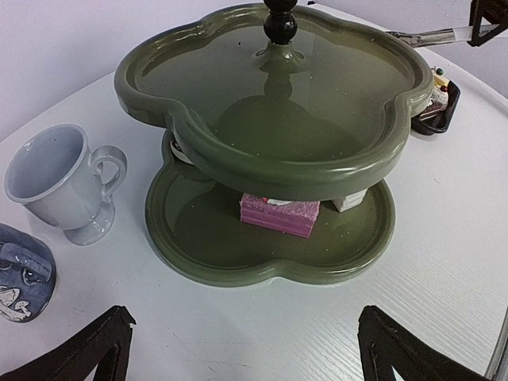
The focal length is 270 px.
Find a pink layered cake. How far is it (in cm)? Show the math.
Pixel: (280, 212)
Edge pixels: (240, 212), (315, 219)
Apparent size = √((315 − 240)² + (219 − 212)²) = 75 px
Physical size ≈ 6.7 cm
Depth = focal length × physical size / apparent size = 270 × 6.7 / 75 = 24.1 cm
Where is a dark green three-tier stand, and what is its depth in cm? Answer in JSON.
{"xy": [190, 262], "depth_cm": 22.1}
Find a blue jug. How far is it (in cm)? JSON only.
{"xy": [20, 274], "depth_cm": 16.7}
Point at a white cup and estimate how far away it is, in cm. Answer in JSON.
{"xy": [59, 182], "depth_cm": 16.5}
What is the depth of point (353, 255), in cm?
22.5
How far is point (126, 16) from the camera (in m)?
0.41
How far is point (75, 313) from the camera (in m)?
0.19
